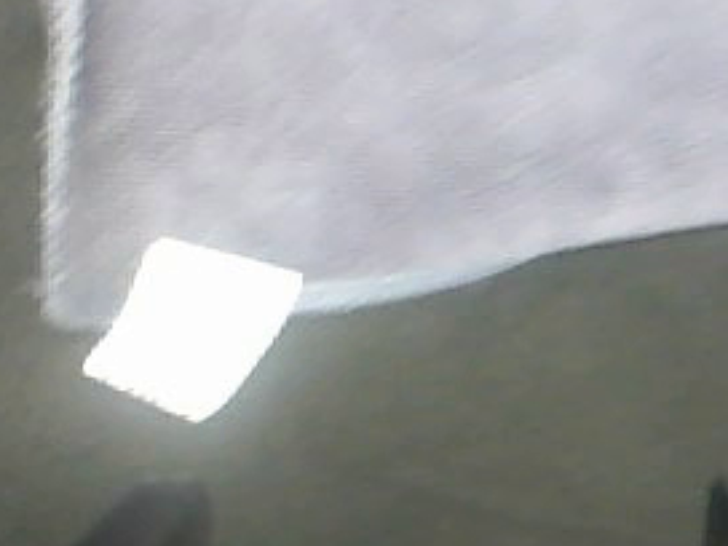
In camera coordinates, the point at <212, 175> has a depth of 22.7 centimetres.
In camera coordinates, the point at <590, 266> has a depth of 25.3 centimetres.
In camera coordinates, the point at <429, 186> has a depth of 23.9 centimetres.
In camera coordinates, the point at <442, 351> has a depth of 24.4 centimetres.
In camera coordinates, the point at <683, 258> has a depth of 26.0 centimetres.
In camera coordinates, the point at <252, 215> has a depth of 23.0 centimetres.
